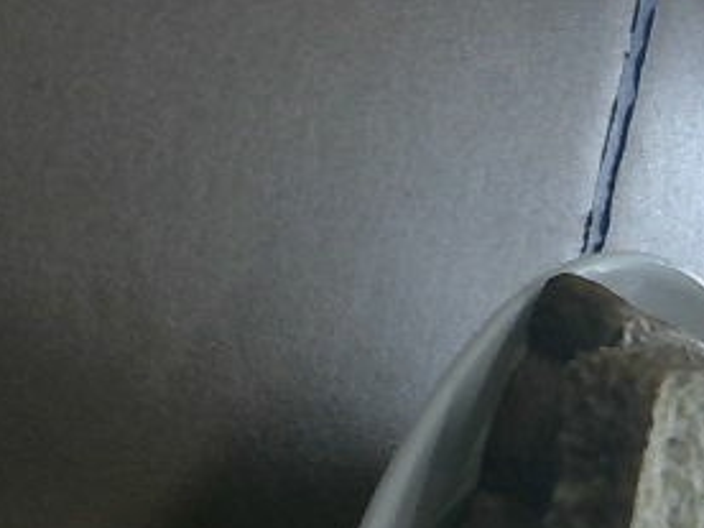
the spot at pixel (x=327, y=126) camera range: 0.21 meters
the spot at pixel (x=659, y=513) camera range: 0.17 meters
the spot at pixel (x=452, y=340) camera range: 0.24 meters
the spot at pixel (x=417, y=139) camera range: 0.23 meters
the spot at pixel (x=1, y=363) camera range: 0.16 meters
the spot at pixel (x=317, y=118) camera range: 0.20 meters
